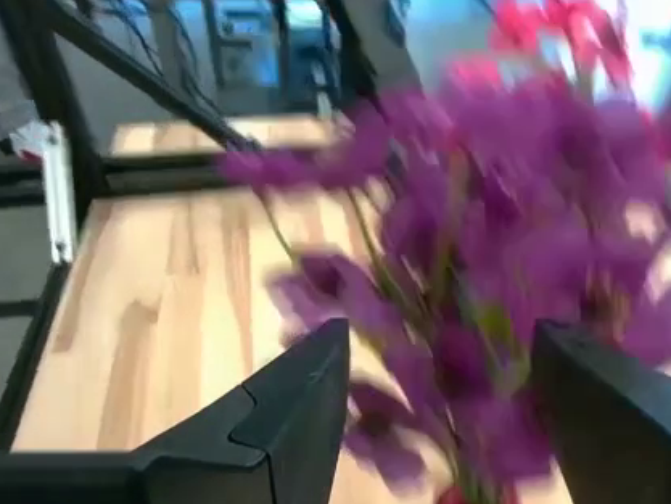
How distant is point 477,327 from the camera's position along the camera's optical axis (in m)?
0.150

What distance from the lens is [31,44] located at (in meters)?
0.564

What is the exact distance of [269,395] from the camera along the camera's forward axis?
2.87 inches

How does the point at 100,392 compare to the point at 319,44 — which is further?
the point at 319,44

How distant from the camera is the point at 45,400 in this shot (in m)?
0.477

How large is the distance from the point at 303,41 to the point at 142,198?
2.218 metres

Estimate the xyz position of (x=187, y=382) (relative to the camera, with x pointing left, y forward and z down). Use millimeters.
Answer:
(130, 486, 116)

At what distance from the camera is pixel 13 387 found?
0.487 m

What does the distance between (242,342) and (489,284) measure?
402 millimetres

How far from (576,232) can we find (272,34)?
116.35 inches

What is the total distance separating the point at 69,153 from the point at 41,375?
10.54 inches

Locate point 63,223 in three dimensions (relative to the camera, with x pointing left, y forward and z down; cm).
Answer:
(29.6, 61.8, -3.2)

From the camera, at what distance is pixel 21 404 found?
1.557 feet

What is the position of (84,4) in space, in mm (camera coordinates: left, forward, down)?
(732, 1647, -732)

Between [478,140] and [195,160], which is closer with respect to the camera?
[478,140]

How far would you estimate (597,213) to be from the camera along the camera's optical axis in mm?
142

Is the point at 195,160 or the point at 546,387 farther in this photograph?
the point at 195,160

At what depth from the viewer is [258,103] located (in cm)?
264.9

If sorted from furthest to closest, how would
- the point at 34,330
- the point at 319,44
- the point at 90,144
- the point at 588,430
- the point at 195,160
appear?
the point at 319,44, the point at 195,160, the point at 90,144, the point at 34,330, the point at 588,430

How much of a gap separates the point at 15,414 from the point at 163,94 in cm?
35.6

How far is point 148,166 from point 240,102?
2.047 m

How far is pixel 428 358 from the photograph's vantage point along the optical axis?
0.160 m

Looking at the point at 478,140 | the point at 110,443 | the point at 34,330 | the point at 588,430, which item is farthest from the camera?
the point at 34,330
